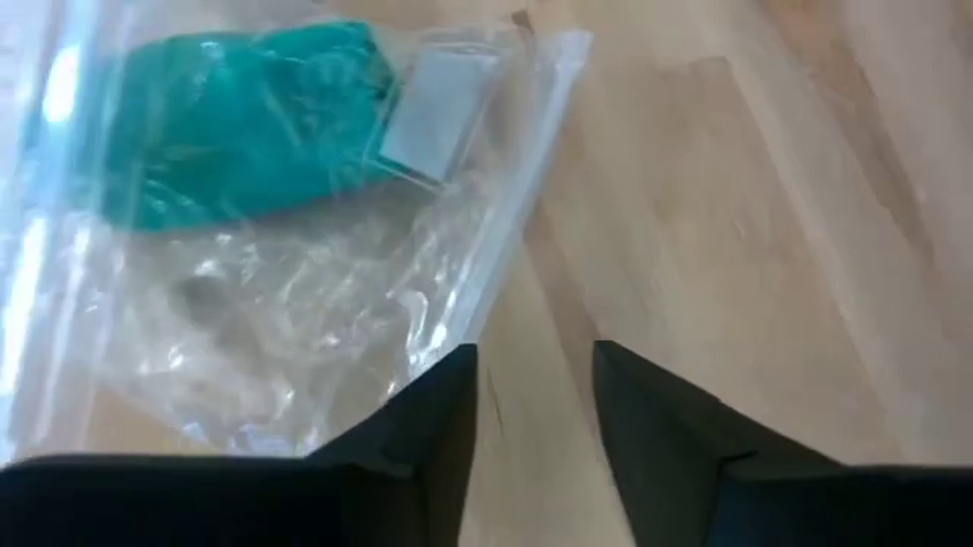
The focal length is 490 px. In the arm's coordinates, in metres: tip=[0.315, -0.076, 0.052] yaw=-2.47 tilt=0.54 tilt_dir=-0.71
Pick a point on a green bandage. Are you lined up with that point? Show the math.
Green bandage: pixel (228, 114)
Where the gripper would land: (540, 365)
Gap right in the picture: about -0.110 m
Gap up in the picture: about 0.090 m
Picture right, in the arm's axes = (cos(yaw), sin(yaw)) = (cos(-2.47), sin(-2.47)) = (-0.783, -0.622)
Picture up, in the arm's axes = (-sin(yaw), cos(yaw)) = (0.622, -0.783)
Move = gap right * picture right + gap up * picture up = -0.110 * (-0.783, -0.622) + 0.090 * (0.622, -0.783) = (0.142, -0.002) m
New position = tip + move = (0.315, -0.076) + (0.142, -0.002) = (0.457, -0.078) m
Distance to move = sqrt(0.142^2 + (-0.002)^2) = 0.142 m
Lined up (within 0.02 m)? 0.142 >= 0.02, so no
